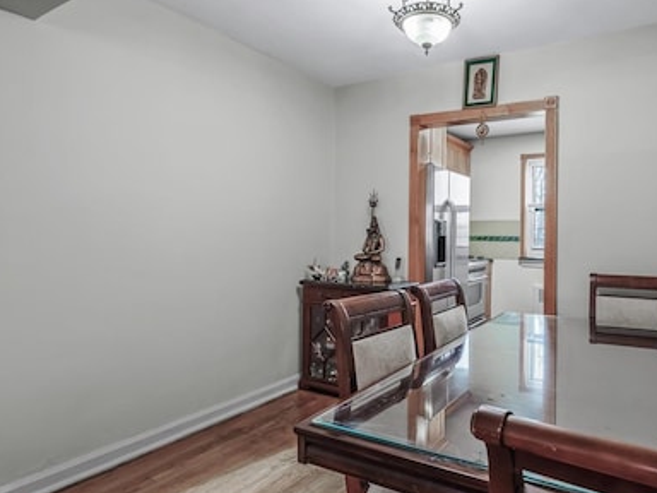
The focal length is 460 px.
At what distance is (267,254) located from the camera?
354 centimetres

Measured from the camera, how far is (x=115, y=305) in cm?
271

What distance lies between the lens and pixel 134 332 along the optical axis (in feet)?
9.16

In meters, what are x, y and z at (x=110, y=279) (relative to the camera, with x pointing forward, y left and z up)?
(2.69, 1.12, -0.18)

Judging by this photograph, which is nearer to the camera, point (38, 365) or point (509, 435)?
point (509, 435)

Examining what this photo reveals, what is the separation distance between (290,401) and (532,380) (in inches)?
90.8

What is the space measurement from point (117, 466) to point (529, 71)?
346 cm

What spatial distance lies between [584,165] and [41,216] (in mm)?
3061

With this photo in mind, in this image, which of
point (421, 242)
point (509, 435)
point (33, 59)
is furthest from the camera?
point (421, 242)

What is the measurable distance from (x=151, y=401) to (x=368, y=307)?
1809 millimetres

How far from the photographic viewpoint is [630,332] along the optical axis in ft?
7.16

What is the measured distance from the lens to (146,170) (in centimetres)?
282

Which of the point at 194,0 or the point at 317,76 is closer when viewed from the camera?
the point at 194,0

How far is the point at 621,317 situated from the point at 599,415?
1497 mm

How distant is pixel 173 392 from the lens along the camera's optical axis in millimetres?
2965

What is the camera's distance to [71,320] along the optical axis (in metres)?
2.54

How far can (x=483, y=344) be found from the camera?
1963mm

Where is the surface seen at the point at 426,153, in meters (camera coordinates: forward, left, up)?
(3.79, -0.84, 0.78)

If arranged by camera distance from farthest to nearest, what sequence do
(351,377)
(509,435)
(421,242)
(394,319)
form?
(421,242)
(394,319)
(351,377)
(509,435)

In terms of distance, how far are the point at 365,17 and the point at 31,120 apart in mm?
1805

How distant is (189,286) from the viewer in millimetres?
3041

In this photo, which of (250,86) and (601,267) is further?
(250,86)

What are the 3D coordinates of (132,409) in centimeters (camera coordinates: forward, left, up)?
(278, 104, -90)
